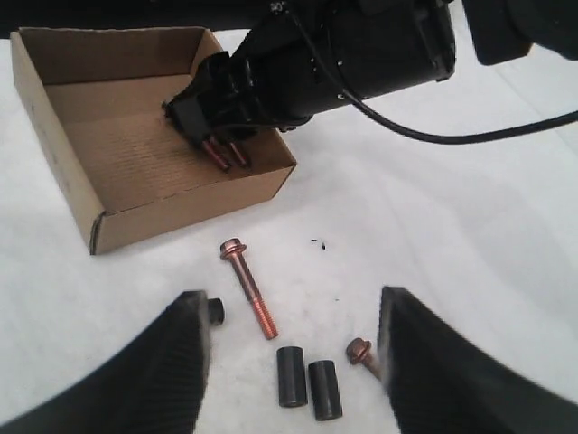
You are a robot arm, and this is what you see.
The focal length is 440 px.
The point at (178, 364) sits 4 in from the camera.
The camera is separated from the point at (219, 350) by 11 in.
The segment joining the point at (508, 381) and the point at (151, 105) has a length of 14 in.
